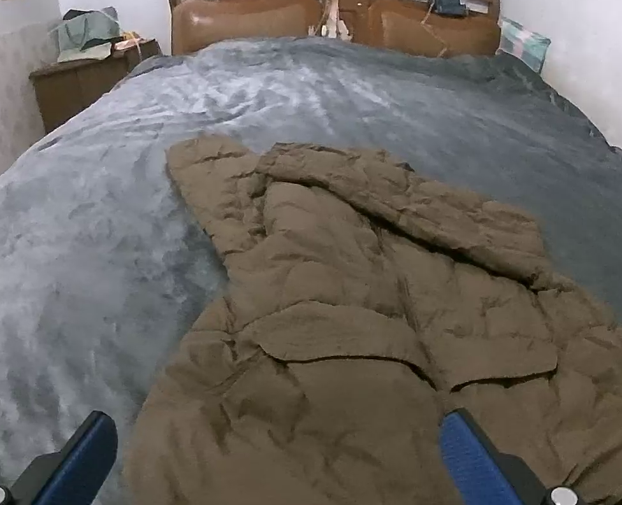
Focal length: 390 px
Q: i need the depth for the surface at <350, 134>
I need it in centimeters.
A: about 85.8 cm
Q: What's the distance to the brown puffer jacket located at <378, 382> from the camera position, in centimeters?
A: about 26.8 cm
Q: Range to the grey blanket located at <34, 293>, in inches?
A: about 15.5 in
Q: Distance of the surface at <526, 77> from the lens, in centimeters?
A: about 150.7 cm
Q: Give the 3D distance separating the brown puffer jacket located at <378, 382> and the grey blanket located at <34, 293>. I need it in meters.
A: about 0.413 m
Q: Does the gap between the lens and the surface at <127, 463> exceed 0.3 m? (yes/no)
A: no
